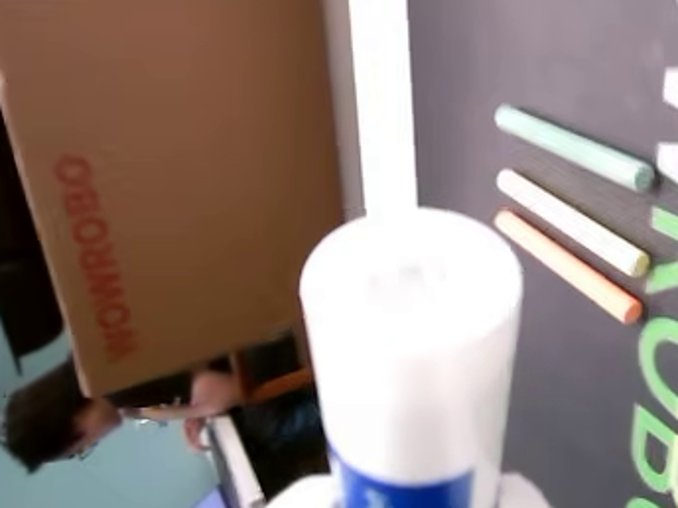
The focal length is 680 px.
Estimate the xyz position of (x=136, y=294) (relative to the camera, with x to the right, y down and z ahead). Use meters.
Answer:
(-0.152, 0.029, 0.562)

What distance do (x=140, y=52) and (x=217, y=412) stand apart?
1.437 m

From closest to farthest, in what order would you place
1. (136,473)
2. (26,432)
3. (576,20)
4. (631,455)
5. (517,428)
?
(576,20) → (631,455) → (517,428) → (26,432) → (136,473)

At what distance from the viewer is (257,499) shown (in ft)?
5.550

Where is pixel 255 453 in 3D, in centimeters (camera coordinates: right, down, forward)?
(-20.9, 51.5, 189.4)

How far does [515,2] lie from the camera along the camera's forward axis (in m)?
0.259

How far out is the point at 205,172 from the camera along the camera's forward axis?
53.8 centimetres

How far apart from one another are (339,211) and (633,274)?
0.384 meters

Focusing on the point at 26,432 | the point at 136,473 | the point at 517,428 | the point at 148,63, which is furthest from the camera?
the point at 136,473

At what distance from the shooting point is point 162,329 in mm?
583

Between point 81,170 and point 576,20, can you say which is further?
point 81,170

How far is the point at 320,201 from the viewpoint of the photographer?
58.5cm

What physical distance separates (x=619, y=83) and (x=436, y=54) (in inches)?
5.06

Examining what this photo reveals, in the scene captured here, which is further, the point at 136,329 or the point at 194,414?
the point at 194,414

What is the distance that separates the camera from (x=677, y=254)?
0.702 feet

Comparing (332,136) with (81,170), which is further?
(332,136)

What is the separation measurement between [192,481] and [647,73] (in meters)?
2.905

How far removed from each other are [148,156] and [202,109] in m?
0.051

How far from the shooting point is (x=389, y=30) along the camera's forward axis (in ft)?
1.217

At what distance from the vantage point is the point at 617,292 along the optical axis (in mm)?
239

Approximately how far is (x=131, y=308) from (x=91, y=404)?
1408mm

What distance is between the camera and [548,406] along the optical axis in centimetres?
31.6

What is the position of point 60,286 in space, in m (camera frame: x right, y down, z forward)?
(-0.199, 0.022, 0.538)
